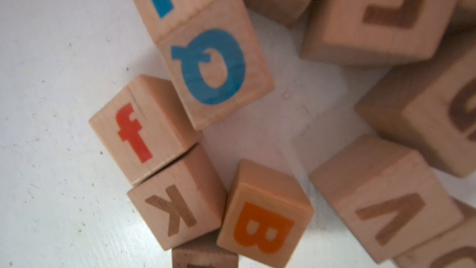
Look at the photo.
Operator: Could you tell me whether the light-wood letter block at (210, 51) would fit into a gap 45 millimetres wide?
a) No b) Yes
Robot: b) Yes
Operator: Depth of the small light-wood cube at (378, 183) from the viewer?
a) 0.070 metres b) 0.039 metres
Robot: a) 0.070 metres
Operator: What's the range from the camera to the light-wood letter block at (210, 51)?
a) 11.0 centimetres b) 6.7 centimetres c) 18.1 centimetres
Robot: b) 6.7 centimetres
